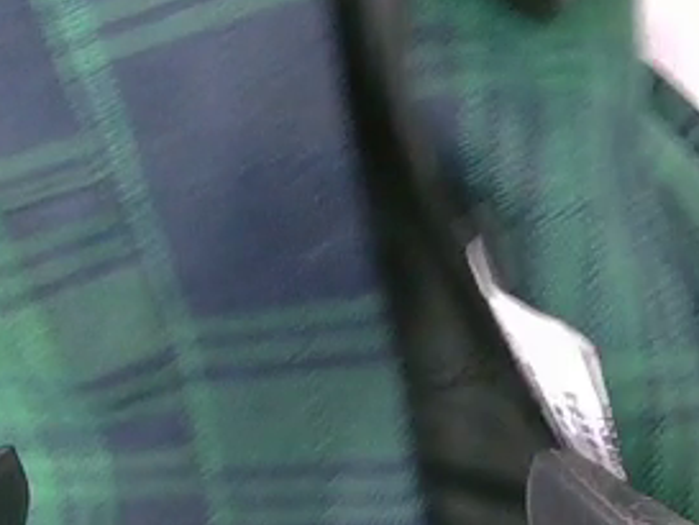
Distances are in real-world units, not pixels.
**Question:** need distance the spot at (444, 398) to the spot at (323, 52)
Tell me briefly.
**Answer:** Best guess: 0.064 meters.

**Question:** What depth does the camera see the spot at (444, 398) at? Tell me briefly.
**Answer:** Close to 0.172 meters.

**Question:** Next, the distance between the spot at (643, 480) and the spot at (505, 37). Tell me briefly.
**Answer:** That's roughly 0.066 meters.

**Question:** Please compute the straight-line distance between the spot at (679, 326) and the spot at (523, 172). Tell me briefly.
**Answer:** About 0.032 meters.

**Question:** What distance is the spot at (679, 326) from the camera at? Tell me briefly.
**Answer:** Close to 0.146 meters.

